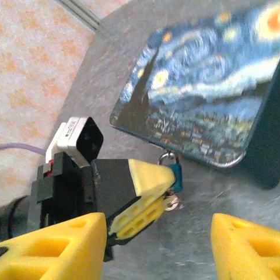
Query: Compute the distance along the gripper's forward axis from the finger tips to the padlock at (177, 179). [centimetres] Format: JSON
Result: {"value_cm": 9.5}
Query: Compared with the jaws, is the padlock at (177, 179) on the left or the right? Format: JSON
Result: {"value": "right"}
